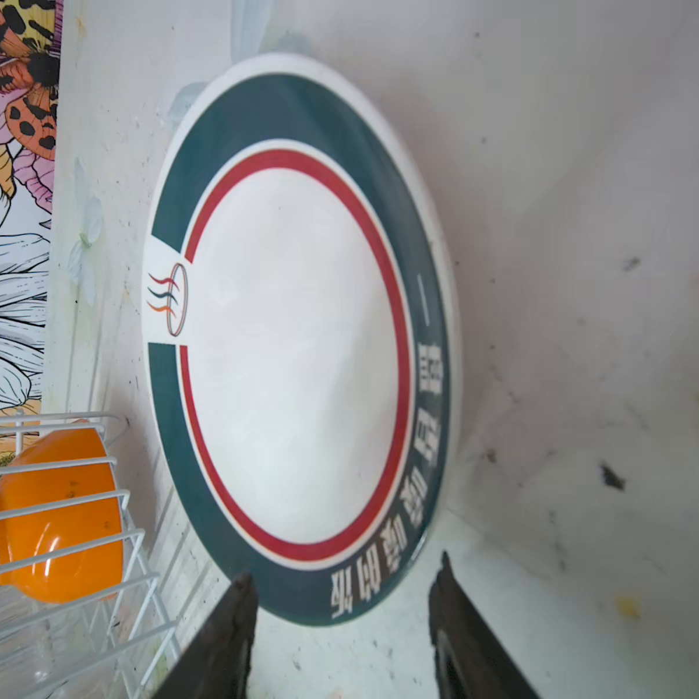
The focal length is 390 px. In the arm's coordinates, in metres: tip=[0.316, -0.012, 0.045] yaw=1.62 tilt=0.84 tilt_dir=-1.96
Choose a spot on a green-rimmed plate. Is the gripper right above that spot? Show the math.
Green-rimmed plate: at (296, 352)
Spot straight below the gripper: (384, 560)
Gap right in the picture ~ -0.049 m
Gap up in the picture ~ 0.049 m
Picture right, in the arm's axes = (cos(yaw), sin(yaw)) = (cos(1.62), sin(1.62)) = (-0.049, 0.999)
Picture up, in the arm's axes = (-sin(yaw), cos(yaw)) = (-0.999, -0.049)
Move = gap right * picture right + gap up * picture up = -0.049 * (-0.049, 0.999) + 0.049 * (-0.999, -0.049) = (-0.047, -0.051) m
Goal = tip + move = (0.316, -0.012) + (-0.047, -0.051) = (0.269, -0.063) m
Distance to move = sqrt((-0.047)**2 + (-0.051)**2) = 0.069 m
Lined up (within 0.02 m)? 0.069 >= 0.02, so no
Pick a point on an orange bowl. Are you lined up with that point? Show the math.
Orange bowl: at (61, 514)
Spot straight below the gripper: (384, 560)
Gap right in the picture ~ -0.204 m
Gap up in the picture ~ -0.045 m, ignoring height (the point only appears above the landing spot because of the viewpoint)
Picture right, in the arm's axes = (cos(yaw), sin(yaw)) = (cos(1.62), sin(1.62)) = (-0.049, 0.999)
Picture up, in the arm's axes = (-sin(yaw), cos(yaw)) = (-0.999, -0.049)
Move = gap right * picture right + gap up * picture up = -0.204 * (-0.049, 0.999) + (-0.045) * (-0.999, -0.049) = (0.055, -0.202) m
Goal = tip + move = (0.316, -0.012) + (0.055, -0.202) = (0.371, -0.214) m
Distance to move = sqrt(0.055**2 + (-0.202)**2) = 0.209 m
Lined up (within 0.02 m)? 0.209 >= 0.02, so no
